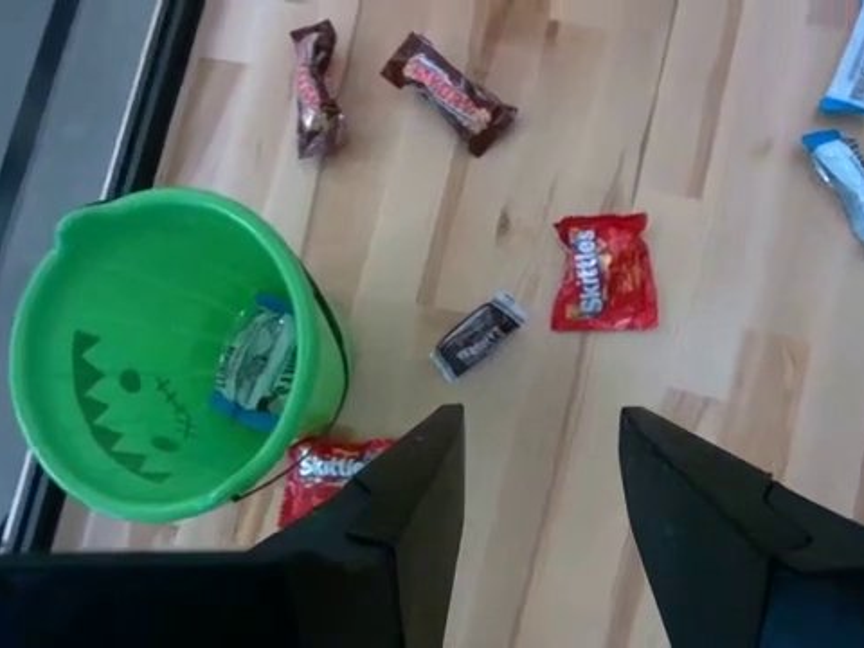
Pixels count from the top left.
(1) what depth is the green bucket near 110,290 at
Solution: Maybe 0.334 metres.
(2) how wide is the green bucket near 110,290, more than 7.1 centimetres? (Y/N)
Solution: Y
